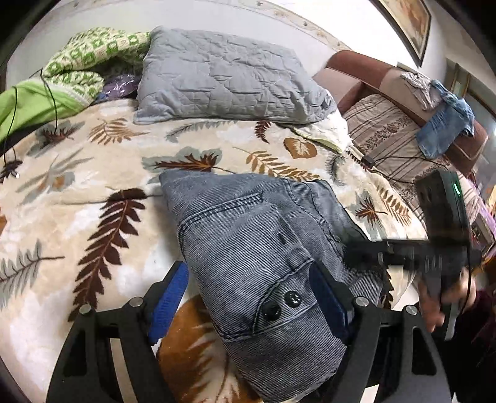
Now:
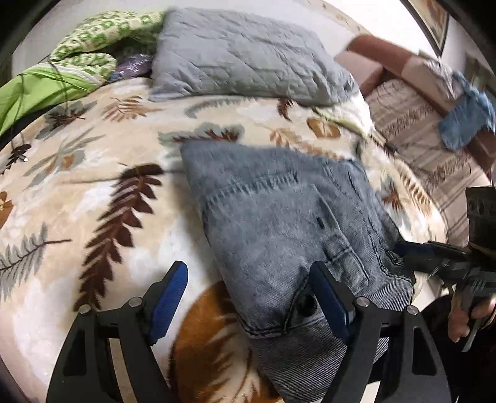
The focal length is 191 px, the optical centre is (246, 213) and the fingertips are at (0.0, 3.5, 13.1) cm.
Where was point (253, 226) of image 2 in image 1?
[221, 244]
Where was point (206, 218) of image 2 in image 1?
[182, 239]
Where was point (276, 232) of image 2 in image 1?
[242, 248]
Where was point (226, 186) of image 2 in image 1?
[198, 211]
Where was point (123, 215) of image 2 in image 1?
[111, 236]
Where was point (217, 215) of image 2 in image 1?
[190, 236]
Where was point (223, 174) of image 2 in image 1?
[196, 199]
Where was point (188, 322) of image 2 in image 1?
[171, 331]
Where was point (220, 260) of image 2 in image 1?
[195, 275]
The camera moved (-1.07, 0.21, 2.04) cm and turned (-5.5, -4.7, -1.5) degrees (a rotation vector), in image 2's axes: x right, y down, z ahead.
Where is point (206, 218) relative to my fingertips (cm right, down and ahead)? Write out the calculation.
Match in image 1: (182, 239)
Lens distortion: small
With the camera's turn undone = (182, 239) rotated by (5.5, 4.7, 1.5) degrees = (199, 219)
Disparity in x = 199 - 206 = -7 px, too small to triangulate
Estimated depth: about 13.7 cm
Right of the camera = (x - centre x) * depth / focal length = (206 - 246) * 13.7 / 191 = -2.9 cm
Down from the camera = (y - centre y) * depth / focal length = (218 - 213) * 13.7 / 191 = 0.4 cm
From the fingertips = (right, down, depth) - fingertips = (-2.9, 0.4, 13.7) - (0.0, 3.5, 13.1) = (-2.9, -3.1, 0.6) cm
Would the fingertips close on that exact spot? no
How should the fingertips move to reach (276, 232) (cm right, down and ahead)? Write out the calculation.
Match in image 1: (242, 248)
Lens distortion: small
With the camera's turn undone = (242, 248) rotated by (5.5, 4.7, 1.5) degrees = (257, 229)
Disparity in x = 257 - 276 = -19 px
Pixels from centre = 257 - 246 = 11 px
Depth = (focal length * move right - pixels from centre * move ahead) / disparity = (191 * (-1.07) - 11 * 2.04) / (-19) = (-204.37 - 22.44) / (-19) = -226.81 / (-19) = 11.9 cm
Right of the camera = (x - centre x) * depth / focal length = (276 - 246) * 11.9 / 191 = 1.9 cm
Down from the camera = (y - centre y) * depth / focal length = (232 - 213) * 11.9 / 191 = 1.2 cm
From the fingertips = (right, down, depth) - fingertips = (1.9, 1.2, 11.9) - (0.0, 3.5, 13.1) = (1.9, -2.3, -1.2) cm
Would the fingertips close on that exact spot? no
